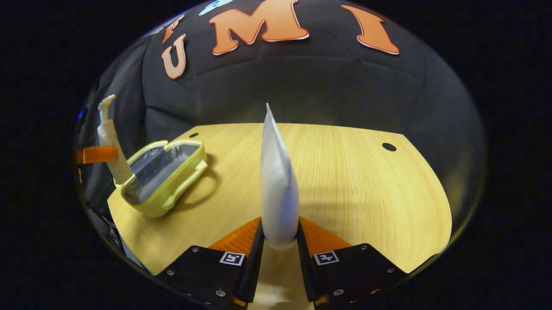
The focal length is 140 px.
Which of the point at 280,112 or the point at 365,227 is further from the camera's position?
the point at 280,112

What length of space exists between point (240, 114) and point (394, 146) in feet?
2.15

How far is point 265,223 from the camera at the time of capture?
107 millimetres

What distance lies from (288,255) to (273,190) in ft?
0.50

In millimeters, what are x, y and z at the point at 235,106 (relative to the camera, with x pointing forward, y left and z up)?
(565, 184, 268)

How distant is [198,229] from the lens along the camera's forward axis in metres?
0.20

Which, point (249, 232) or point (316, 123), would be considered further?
point (316, 123)

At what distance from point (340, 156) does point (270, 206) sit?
1.050ft

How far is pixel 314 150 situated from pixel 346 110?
0.778 feet

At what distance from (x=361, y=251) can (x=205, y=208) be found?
28.2 cm

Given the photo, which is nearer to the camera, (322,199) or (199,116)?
(322,199)

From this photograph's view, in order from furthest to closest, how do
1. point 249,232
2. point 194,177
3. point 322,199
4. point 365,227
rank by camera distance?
1. point 194,177
2. point 322,199
3. point 365,227
4. point 249,232

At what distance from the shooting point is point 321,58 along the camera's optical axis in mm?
311

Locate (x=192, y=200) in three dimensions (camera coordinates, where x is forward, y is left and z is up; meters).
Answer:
(0.266, 0.196, -0.110)

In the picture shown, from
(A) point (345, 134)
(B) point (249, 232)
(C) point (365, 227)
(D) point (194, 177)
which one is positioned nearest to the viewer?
(B) point (249, 232)

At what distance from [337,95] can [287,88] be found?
0.601ft

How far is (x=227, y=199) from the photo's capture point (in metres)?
0.27

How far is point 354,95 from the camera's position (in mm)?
383

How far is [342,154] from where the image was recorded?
36.0 cm

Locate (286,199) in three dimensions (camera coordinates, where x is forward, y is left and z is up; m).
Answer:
(0.095, -0.007, -0.032)

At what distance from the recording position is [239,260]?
6.2cm

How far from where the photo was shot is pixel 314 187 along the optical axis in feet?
0.92

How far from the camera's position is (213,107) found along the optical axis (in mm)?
593
